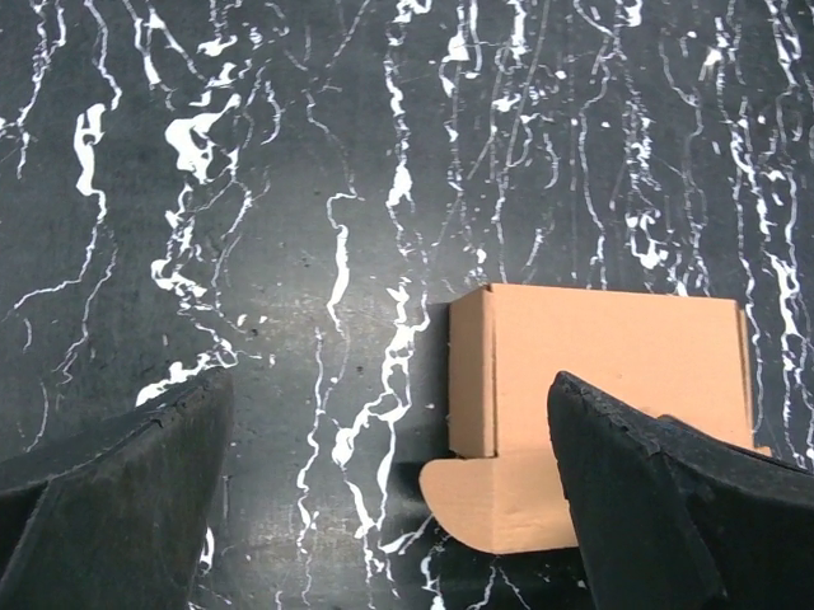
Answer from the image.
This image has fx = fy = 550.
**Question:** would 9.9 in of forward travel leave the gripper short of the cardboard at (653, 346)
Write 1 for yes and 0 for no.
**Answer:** 0

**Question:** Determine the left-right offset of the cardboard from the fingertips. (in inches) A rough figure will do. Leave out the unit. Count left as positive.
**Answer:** -6

